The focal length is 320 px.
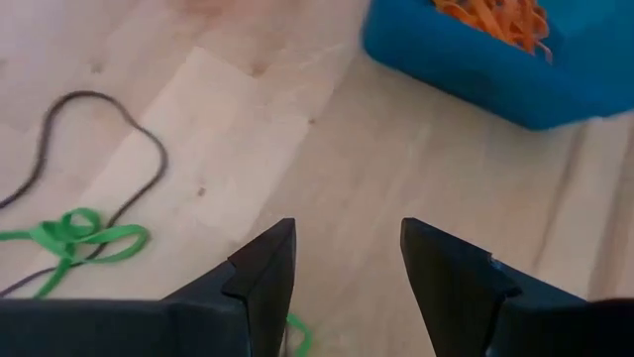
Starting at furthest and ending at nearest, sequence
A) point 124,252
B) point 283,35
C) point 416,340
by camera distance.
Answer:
point 283,35 > point 416,340 > point 124,252

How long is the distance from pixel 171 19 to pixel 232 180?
118 millimetres

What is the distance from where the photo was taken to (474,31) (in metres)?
0.17

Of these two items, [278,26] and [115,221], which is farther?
[278,26]

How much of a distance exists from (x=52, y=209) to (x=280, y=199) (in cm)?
12.9

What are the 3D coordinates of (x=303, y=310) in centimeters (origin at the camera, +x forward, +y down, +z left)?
(19.4, 7.8, 1.0)

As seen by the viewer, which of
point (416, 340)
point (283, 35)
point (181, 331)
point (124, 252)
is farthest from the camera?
point (283, 35)

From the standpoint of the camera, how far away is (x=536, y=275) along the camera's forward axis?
22.8 cm

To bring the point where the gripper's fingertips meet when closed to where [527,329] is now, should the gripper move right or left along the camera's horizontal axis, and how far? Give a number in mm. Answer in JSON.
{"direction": "right", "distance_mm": 23}

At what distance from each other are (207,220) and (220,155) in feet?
0.14

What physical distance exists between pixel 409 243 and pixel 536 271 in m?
0.19

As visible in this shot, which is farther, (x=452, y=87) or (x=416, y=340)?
(x=452, y=87)

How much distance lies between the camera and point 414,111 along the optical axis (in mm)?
235

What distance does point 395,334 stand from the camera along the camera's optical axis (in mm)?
201

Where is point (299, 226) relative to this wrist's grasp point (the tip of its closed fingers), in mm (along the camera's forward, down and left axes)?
(94, 9, 23)

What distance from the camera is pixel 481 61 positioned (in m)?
0.20

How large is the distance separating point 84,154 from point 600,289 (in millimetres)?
363

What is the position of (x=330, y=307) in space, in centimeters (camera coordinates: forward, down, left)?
(19.7, 7.8, -0.7)

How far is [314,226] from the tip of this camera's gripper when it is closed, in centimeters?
9.7

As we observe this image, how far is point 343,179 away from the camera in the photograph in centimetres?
21.5

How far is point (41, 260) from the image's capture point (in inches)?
6.83

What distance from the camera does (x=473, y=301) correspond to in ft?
0.22

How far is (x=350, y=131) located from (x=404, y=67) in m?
0.06

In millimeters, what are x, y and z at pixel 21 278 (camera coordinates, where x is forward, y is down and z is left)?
(170, 52, 160)

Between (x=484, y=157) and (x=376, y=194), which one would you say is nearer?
(x=376, y=194)

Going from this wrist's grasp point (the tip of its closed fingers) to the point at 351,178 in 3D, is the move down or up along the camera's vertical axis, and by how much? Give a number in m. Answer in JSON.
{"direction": "up", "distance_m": 0.022}

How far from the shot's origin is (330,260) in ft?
0.67
